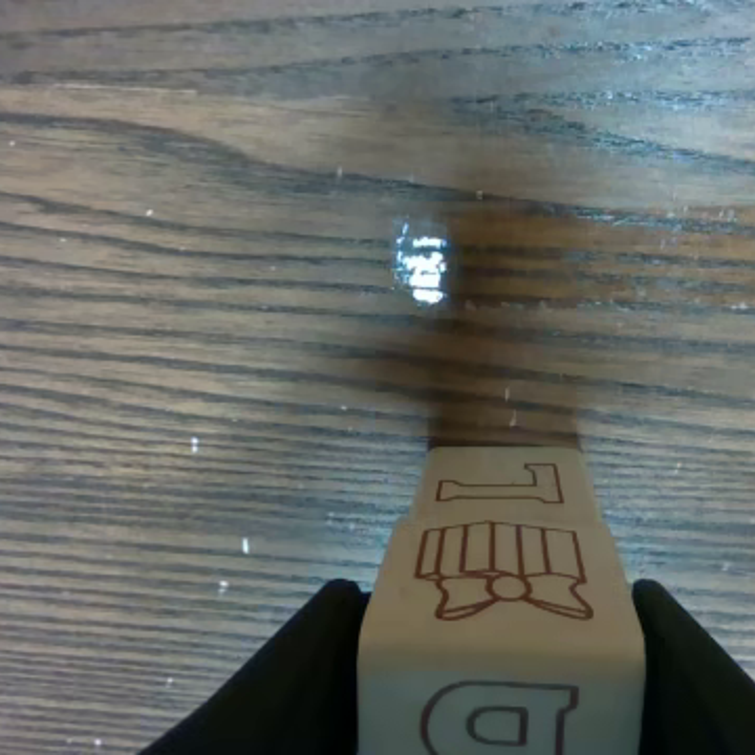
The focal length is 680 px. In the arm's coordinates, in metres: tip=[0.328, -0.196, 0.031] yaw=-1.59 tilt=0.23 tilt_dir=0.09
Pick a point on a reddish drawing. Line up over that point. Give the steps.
Reddish drawing: at (491, 563)
Going straight down, the gripper lands at: (471, 619)
Offset right in the image ≈ 0.003 m
Offset up in the image ≈ 0.011 m
Image right, in the arm's axes = (cos(yaw), sin(yaw)) = (cos(-1.59), sin(-1.59)) = (-0.019, -1.000)
Image up, in the arm's axes = (-sin(yaw), cos(yaw)) = (1.000, -0.019)
Move = offset right × image right + offset up × image up = 0.003 × (-0.019, -1.000) + 0.011 × (1.000, -0.019) = (0.011, -0.003) m
Target = tip + move = (0.328, -0.196) + (0.011, -0.003) = (0.339, -0.199) m
Distance to move = √(0.011² + (-0.003)²) = 0.011 m
Lined up before the move (within 0.02 m)? 0.011 < 0.02, so yes
